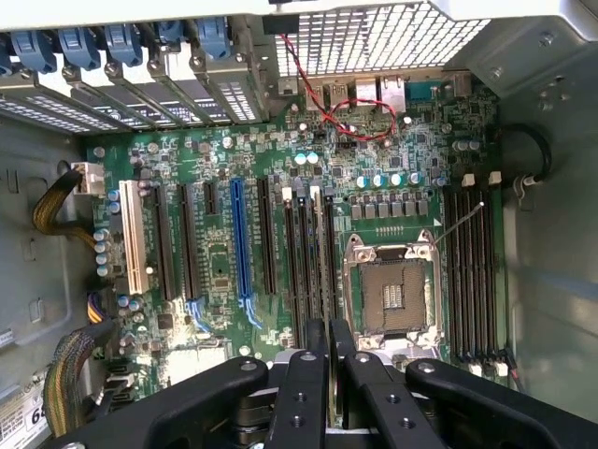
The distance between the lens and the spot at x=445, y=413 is 10 cm.
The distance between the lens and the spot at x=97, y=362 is 28 cm.
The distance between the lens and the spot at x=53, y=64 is 17 cm.
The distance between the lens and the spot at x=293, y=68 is 23 cm.
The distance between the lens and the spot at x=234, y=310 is 29 cm.
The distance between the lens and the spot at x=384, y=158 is 29 cm.
